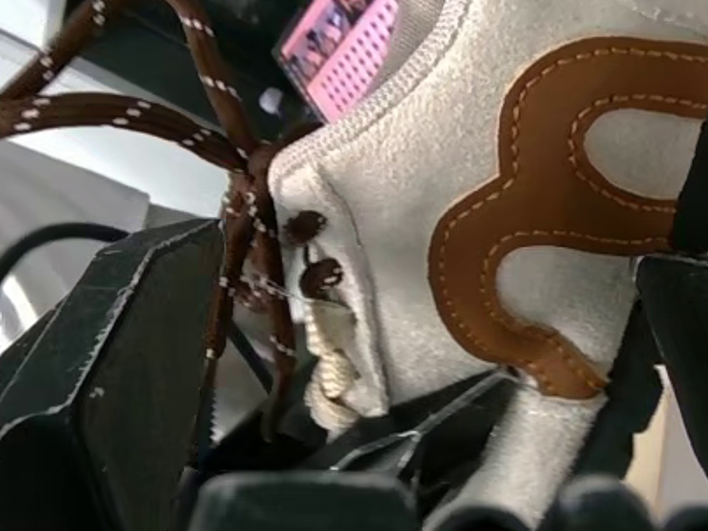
How much farther from the viewer is the surface at <481, 386> than the surface at <484, 4> (mm)? Number only.
21
I'd like the distance from the camera to the held shoe at <570, 148>. In mm, please. Number only.
97
From the viewpoint of this shot, is the surface at <505, 186> under 41 mm away? (Y/N)
N
